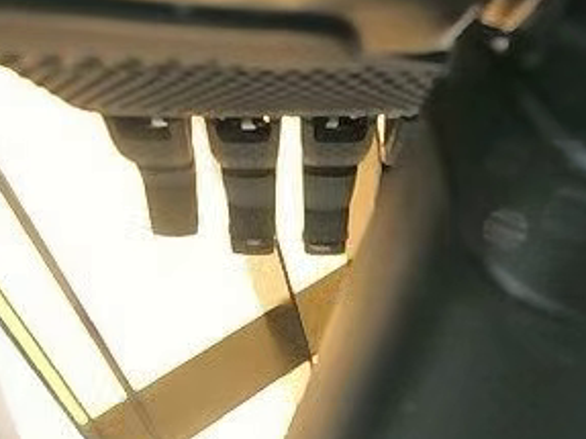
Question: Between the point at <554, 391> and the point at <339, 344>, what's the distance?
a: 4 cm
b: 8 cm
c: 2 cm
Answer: c

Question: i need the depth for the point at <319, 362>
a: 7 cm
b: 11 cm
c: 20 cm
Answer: a

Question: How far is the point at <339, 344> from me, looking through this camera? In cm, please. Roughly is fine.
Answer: 6 cm

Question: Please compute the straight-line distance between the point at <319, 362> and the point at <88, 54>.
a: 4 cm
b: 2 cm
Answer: a

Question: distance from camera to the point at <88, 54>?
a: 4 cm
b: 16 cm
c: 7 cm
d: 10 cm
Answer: c

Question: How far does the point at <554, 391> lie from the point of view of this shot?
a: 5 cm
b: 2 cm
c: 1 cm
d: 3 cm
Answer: a

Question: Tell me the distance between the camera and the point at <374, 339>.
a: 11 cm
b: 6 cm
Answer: b

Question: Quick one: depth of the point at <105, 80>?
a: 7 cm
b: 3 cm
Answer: a

